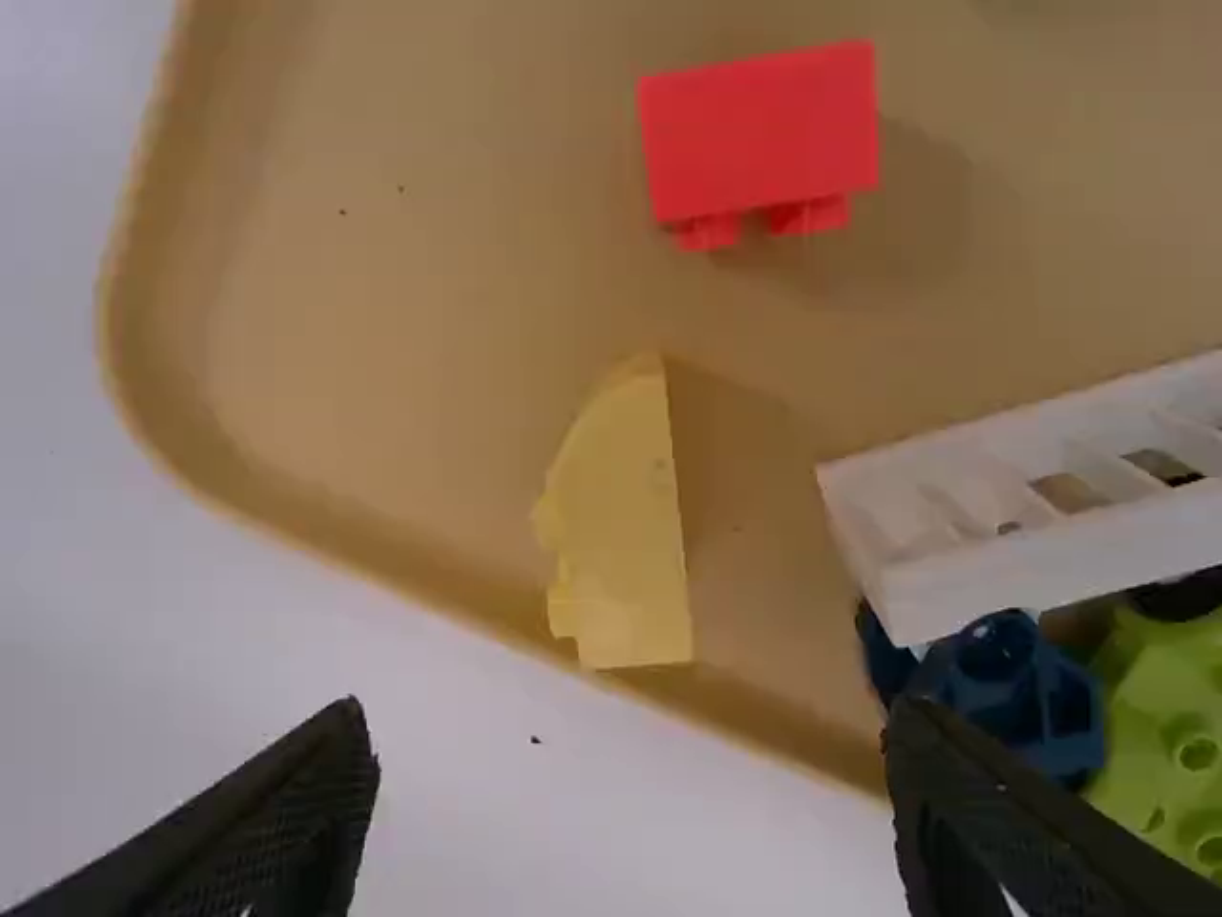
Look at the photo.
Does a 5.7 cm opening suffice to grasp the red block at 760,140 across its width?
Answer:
yes
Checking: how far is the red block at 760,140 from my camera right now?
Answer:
It's about 10.6 cm away.
